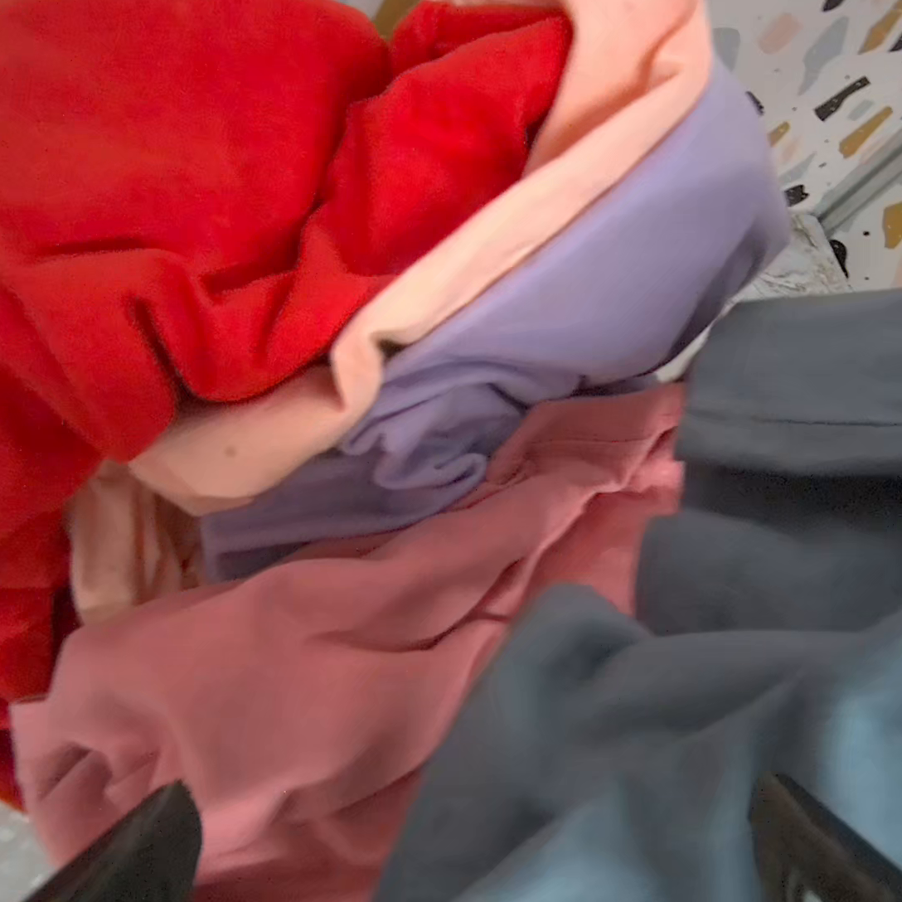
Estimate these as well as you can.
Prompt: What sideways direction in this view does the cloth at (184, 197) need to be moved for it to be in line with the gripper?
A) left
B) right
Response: B

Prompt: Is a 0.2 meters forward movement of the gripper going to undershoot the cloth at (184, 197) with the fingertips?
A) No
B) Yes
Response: A

